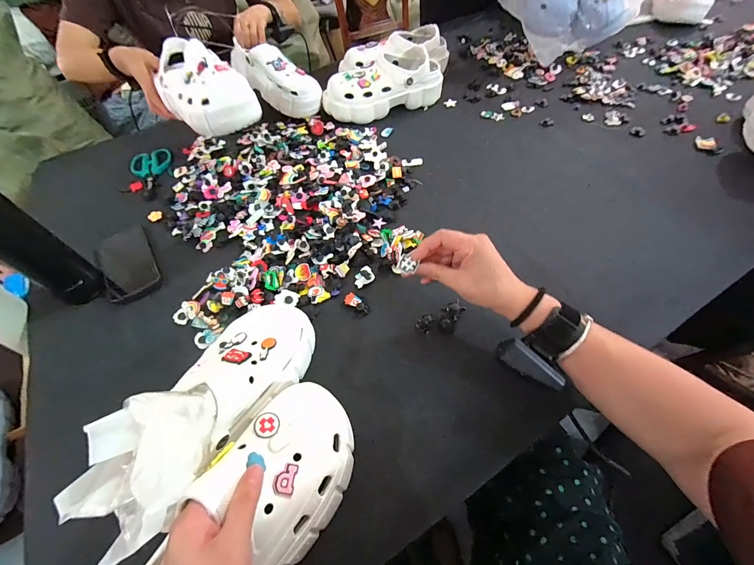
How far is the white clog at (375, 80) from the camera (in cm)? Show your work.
Opposite edges: (322, 101), (440, 67)
Real size ≈ 27.8 cm
Size in the image = √((440 - 322)² + (101 - 67)²) = 123 px
Focal length ≈ 330 px
Depth = focal length × real size / size in the image = 330 × 27.8 / 123 = 74.6 cm
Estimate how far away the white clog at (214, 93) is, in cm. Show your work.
Opposite edges: (162, 46), (259, 121)
Real size ≈ 22.5 cm
Size in the image = √((259 - 162)² + (121 - 46)²) = 123 px
Depth = focal length × real size / size in the image = 330 × 22.5 / 123 = 60.4 cm
